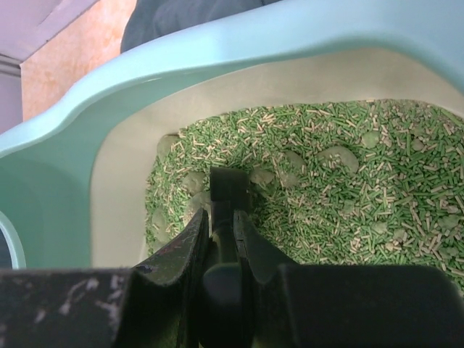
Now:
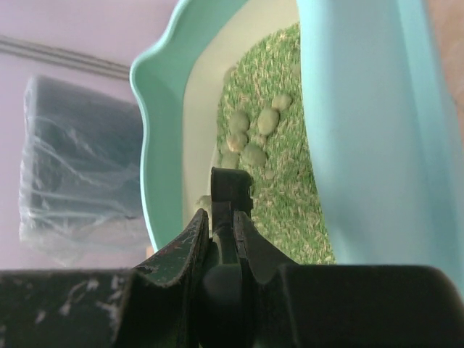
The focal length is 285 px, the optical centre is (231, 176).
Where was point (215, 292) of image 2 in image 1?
on the gripper
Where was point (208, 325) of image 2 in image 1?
on the gripper
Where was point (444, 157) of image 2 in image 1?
out of view
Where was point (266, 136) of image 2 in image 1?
hidden
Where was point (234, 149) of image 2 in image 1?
hidden
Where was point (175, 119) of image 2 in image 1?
[78, 221]
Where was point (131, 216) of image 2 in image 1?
out of view
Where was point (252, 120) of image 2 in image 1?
hidden
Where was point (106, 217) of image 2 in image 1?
out of view
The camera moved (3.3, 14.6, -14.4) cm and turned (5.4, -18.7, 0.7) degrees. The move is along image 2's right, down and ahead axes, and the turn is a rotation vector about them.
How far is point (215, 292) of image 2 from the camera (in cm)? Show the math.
Same point in image 1: it moves with the camera, so can't triangulate
Depth by eye: about 7.8 cm
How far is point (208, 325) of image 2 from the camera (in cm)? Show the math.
Same point in image 1: it moves with the camera, so can't triangulate
Depth by eye: about 7.6 cm
